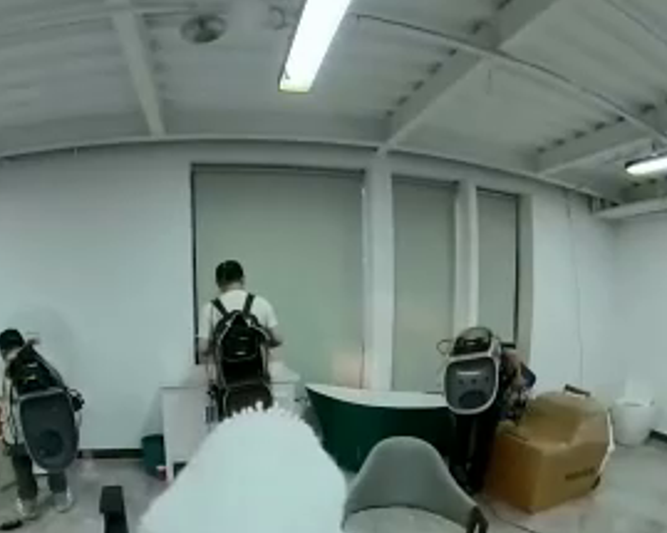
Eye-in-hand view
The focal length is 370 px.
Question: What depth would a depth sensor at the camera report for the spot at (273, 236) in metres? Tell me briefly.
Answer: It's 3.35 m away.

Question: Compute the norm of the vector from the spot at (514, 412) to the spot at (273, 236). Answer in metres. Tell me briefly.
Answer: Estimated: 2.39 m.

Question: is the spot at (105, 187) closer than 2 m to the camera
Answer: no

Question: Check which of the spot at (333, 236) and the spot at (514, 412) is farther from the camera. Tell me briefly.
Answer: The spot at (333, 236) sits farther back.

